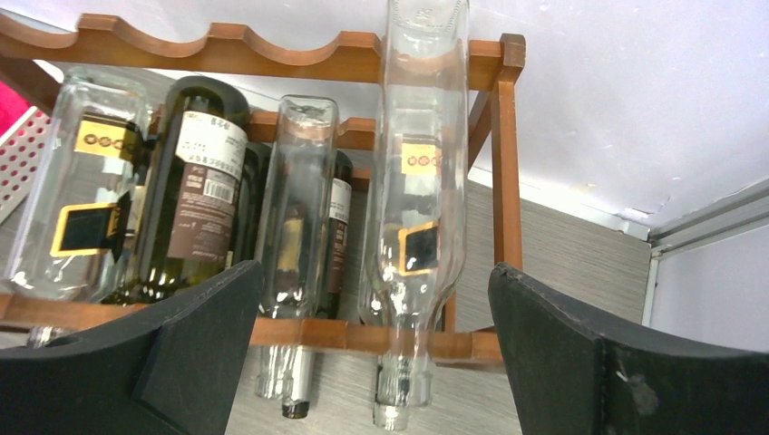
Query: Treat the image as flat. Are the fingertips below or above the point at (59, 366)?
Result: The fingertips appear above the point at (59, 366) in the image.
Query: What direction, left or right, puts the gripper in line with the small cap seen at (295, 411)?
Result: I'm going with left.
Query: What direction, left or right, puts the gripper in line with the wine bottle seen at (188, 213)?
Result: I'm going with left.
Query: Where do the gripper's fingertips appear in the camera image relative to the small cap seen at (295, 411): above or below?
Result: In the camera image, the gripper's fingertips are above the small cap seen at (295, 411).
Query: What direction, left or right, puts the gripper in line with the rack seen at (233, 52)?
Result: I'm going with left.
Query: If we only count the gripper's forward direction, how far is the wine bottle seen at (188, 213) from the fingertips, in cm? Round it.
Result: 12 centimeters in the pointing direction.
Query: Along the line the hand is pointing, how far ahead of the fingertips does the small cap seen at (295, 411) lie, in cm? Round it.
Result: 3 centimeters in the pointing direction.
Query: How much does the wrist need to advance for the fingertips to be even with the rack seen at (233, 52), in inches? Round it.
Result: Around 8 inches to go.
